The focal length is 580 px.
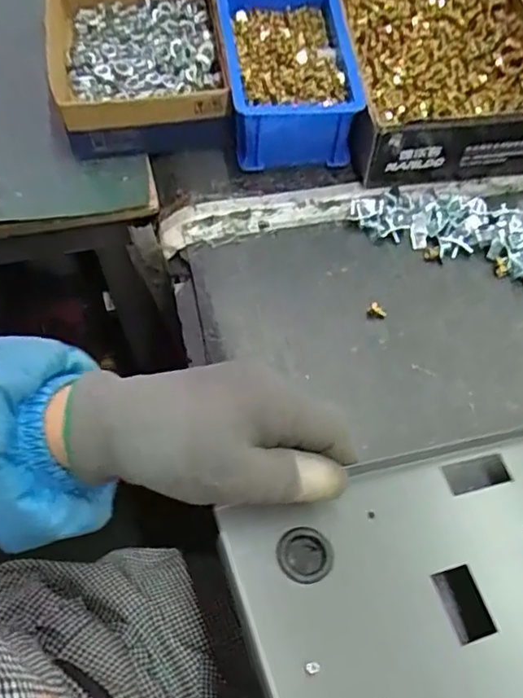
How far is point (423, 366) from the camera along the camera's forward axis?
0.415m

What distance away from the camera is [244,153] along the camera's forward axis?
0.489 meters

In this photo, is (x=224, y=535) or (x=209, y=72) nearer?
(x=224, y=535)

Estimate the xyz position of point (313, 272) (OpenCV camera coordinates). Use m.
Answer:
(0.040, -0.051, 0.457)

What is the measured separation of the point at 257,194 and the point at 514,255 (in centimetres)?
20.4

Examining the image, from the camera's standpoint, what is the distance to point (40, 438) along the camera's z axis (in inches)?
10.92

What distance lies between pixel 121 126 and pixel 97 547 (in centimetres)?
34.1

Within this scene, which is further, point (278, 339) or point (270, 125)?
point (270, 125)

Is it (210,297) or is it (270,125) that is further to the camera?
(270,125)

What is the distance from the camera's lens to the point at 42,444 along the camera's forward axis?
277mm

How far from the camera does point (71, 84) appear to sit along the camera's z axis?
529 millimetres

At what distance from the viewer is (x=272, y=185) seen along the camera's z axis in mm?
498

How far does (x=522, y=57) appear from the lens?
560 mm

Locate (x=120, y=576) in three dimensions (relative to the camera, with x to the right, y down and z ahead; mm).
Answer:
(-118, 192, 465)

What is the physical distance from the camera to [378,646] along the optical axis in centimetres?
27.7

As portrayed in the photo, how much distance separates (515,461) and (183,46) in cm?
41.7

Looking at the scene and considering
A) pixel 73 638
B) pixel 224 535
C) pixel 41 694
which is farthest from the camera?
pixel 73 638

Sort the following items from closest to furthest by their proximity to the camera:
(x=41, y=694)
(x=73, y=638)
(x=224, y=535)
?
(x=41, y=694) → (x=224, y=535) → (x=73, y=638)

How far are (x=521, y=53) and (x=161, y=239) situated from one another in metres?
0.352

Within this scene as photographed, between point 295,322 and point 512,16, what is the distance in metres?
0.360

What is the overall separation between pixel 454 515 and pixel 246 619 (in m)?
0.132

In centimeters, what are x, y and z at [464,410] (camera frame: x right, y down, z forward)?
(14.2, 4.5, 39.9)

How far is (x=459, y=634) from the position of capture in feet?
0.907
